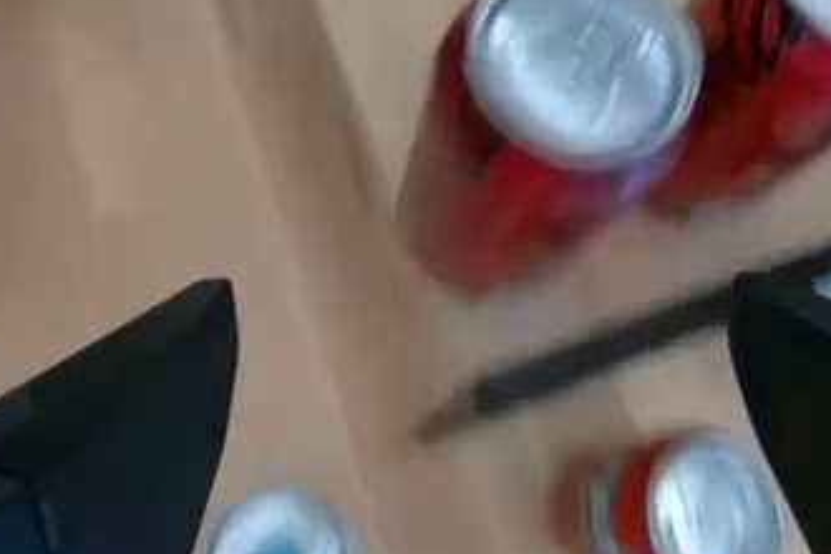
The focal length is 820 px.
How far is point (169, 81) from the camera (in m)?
0.468
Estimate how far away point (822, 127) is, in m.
0.209
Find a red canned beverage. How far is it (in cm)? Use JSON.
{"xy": [567, 56], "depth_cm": 18.8}
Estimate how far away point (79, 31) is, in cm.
47.4
